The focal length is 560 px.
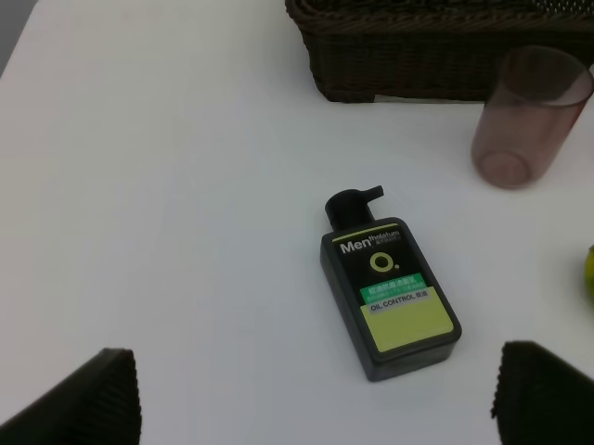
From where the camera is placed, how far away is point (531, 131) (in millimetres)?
416

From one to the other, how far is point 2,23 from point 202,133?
0.961ft

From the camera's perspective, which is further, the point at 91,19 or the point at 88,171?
the point at 91,19

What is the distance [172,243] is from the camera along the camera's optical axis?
1.468 ft

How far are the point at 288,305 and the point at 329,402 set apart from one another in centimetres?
7.7

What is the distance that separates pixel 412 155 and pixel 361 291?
179mm

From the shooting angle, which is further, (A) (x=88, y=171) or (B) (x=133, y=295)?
(A) (x=88, y=171)

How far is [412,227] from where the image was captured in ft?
1.510

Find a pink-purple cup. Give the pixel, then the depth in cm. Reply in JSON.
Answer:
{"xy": [528, 115], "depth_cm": 40.4}

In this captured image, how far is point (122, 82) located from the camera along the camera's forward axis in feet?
1.851

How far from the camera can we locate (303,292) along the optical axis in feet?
1.384

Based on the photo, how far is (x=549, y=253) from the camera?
1.463 ft

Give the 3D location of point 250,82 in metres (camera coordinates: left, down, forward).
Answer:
(0.052, -0.144, 0.567)

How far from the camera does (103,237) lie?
1.475ft

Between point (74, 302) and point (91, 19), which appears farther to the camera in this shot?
point (91, 19)

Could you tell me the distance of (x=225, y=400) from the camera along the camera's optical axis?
372mm

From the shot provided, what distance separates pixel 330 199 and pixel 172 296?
0.141 m

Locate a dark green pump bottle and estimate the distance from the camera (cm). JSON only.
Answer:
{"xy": [390, 292], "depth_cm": 37.9}

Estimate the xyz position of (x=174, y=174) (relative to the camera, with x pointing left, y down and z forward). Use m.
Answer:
(0.111, -0.043, 0.491)
